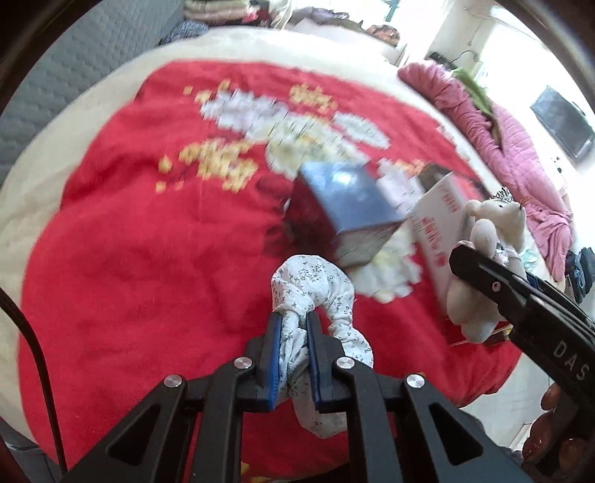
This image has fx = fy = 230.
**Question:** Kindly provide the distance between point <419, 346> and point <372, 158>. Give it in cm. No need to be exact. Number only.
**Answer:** 27

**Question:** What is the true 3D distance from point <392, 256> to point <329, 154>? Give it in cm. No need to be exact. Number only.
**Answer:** 16

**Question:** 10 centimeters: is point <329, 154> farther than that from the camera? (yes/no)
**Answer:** yes

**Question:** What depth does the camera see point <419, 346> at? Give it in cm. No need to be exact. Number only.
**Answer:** 19

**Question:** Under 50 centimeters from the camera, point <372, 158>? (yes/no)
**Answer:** yes

